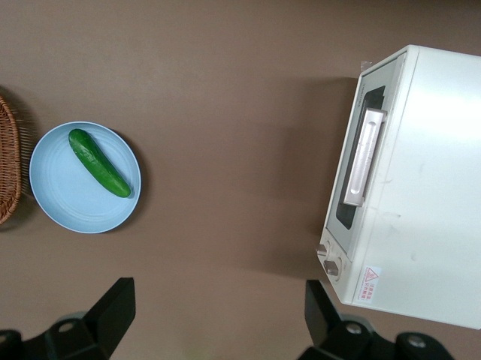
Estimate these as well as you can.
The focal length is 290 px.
**Question:** I'm trying to figure out which is smaller in real life, the plate at (71, 196) or the cucumber at (84, 146). Which is it?
**Answer:** the cucumber

**Question:** Direction check: does moving the handle at (374, 116) to the cucumber at (84, 146) mean going left or right in the image?
**Answer:** left

**Question:** Along the camera's axes, how far is it from the plate at (71, 196) to the handle at (374, 116) in each of left/right, up/down and forward/back? Give it in centimeters.
**Answer:** 53.4 centimeters right; 11.9 centimeters up; 21.8 centimeters back

